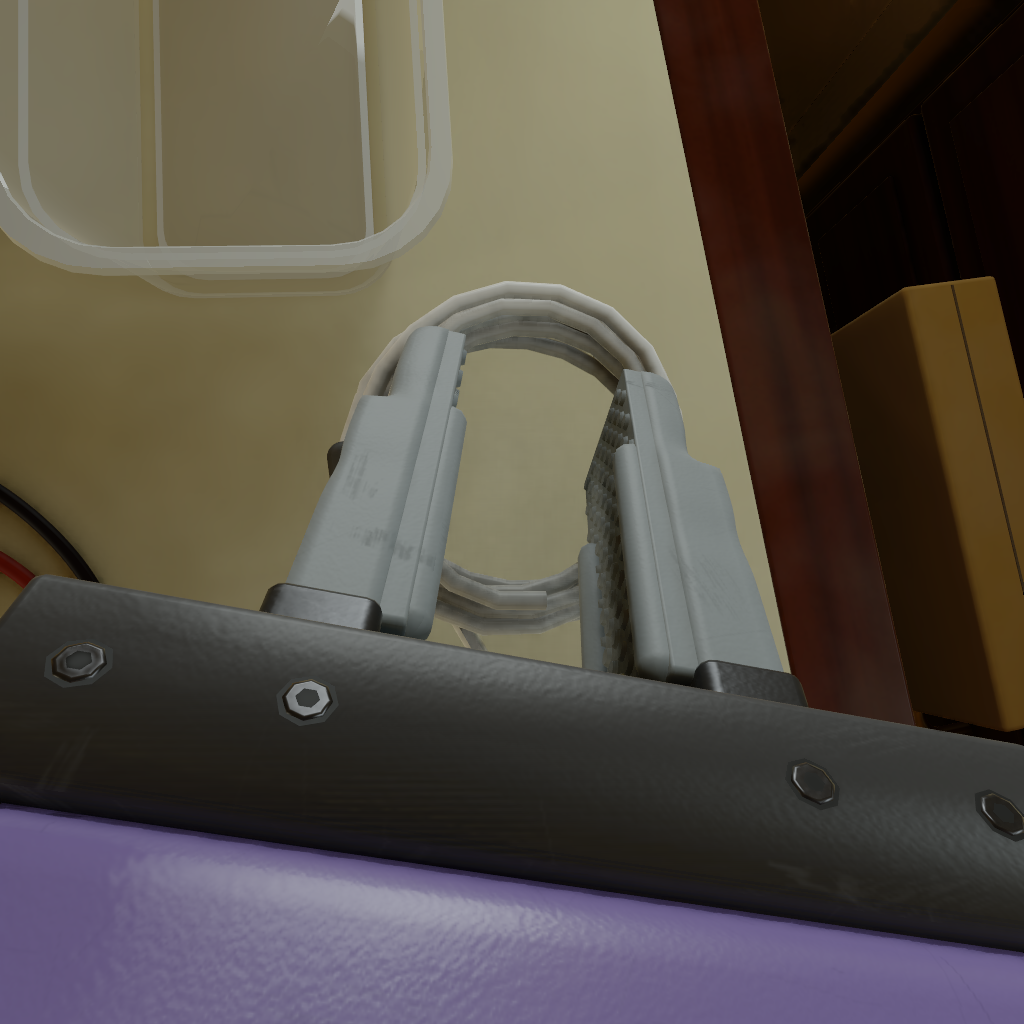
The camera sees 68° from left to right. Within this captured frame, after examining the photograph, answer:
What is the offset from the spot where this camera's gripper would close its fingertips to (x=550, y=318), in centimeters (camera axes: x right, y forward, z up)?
(0.4, 0.4, 2.0)

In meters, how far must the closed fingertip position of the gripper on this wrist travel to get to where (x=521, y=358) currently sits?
0.058

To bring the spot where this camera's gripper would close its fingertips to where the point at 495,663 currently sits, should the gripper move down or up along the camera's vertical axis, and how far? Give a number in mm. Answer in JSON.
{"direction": "down", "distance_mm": 34}

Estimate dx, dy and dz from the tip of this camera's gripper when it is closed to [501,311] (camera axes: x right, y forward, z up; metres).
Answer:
(-0.006, 0.001, 0.020)

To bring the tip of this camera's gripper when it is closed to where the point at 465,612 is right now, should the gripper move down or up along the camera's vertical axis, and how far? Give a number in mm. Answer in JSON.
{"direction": "down", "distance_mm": 40}

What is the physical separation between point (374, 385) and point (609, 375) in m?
0.050

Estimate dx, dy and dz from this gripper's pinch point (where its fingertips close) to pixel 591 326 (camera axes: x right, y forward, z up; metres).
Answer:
(0.013, 0.003, 0.018)

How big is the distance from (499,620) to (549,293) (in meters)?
0.066

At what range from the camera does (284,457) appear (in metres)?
0.195

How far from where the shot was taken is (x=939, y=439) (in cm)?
25.7

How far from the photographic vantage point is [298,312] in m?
0.200

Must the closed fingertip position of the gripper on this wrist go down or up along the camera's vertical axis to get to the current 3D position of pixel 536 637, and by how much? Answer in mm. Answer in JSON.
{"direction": "down", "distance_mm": 53}

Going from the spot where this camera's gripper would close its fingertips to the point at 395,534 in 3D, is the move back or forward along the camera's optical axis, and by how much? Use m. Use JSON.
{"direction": "back", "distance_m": 0.059}

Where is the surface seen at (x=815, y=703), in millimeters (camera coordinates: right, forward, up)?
(82, 205, -52)

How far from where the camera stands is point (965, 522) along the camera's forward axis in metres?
0.254

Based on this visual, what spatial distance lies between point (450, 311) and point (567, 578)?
0.190 ft

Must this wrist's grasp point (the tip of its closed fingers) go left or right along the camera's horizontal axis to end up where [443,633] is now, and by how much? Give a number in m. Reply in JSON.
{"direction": "left", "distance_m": 0.021}

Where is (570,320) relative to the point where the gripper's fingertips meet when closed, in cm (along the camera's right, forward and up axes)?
(0.8, 0.3, 1.9)

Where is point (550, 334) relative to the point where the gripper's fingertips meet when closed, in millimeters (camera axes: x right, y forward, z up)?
(4, 5, 17)

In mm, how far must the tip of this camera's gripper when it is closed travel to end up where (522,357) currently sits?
58
